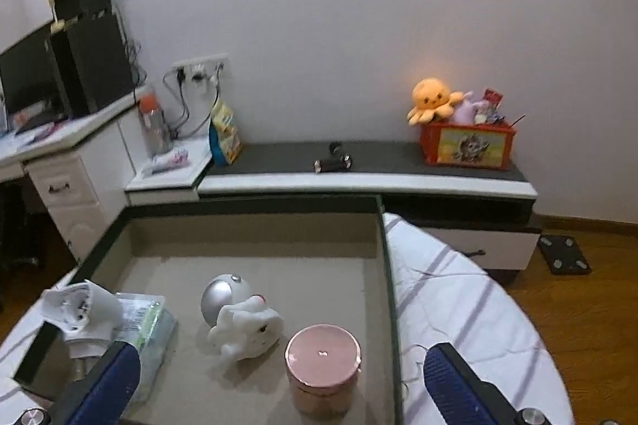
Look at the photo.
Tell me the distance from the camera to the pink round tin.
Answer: approximately 19.3 cm
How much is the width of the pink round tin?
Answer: approximately 4.1 cm
